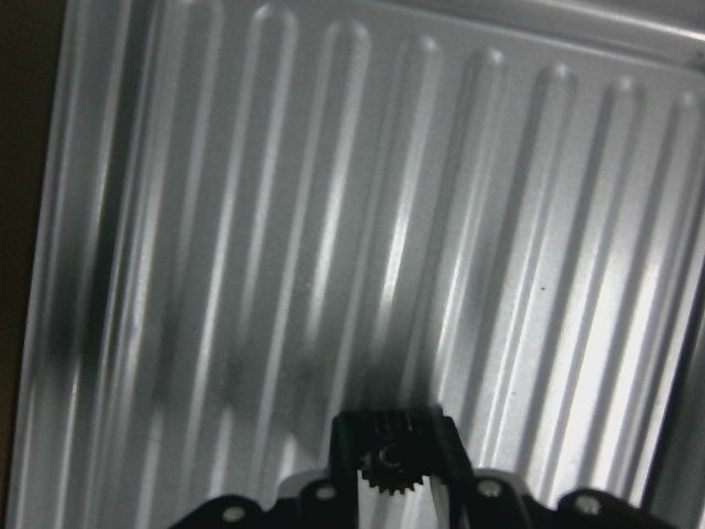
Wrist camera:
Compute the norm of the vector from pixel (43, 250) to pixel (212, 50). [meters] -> It's about 0.074 m.
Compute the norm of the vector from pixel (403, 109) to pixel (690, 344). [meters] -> It's about 0.112 m.
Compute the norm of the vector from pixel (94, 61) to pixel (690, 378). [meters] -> It's about 0.196 m.
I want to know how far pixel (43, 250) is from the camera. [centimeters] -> Roughly 14.5 cm from the viewpoint.
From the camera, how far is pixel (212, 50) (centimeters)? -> Roughly 14.0 cm from the viewpoint.
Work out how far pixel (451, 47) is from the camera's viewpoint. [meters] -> Estimated at 0.143 m.
